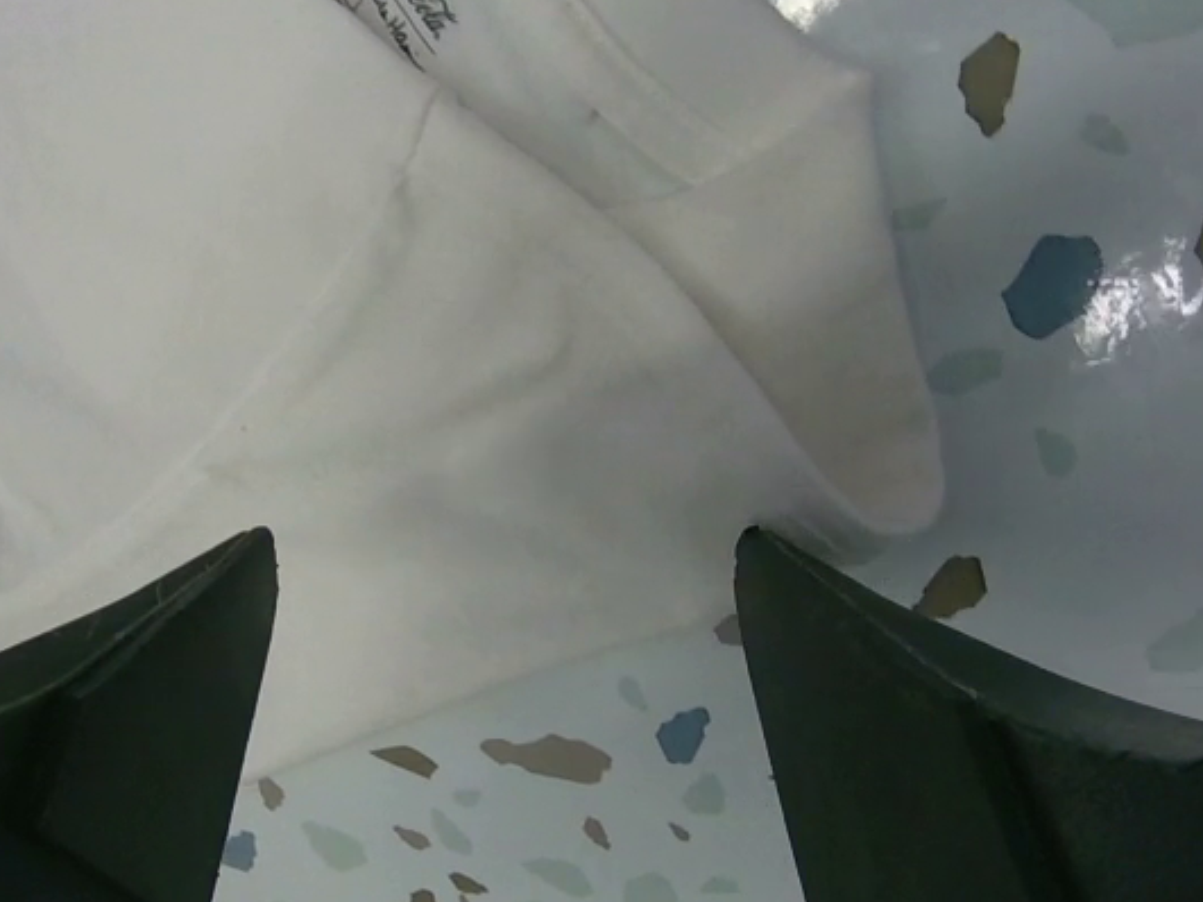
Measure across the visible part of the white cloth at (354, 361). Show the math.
Actual span: about 16.3 cm
Opposite edges: (354, 21), (354, 737)
Span in the image = 737 - 21 = 716 px
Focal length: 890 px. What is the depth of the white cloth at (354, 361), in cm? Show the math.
Distance = focal length * actual span / span in the image = 890 * 16.3 / 716 = 20.3 cm
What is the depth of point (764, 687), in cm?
13.3
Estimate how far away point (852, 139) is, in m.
0.138
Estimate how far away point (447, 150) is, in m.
0.164
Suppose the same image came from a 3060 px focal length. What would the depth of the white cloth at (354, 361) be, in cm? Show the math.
Distance = focal length * actual span / span in the image = 3060 * 16.3 / 716 = 69.7 cm
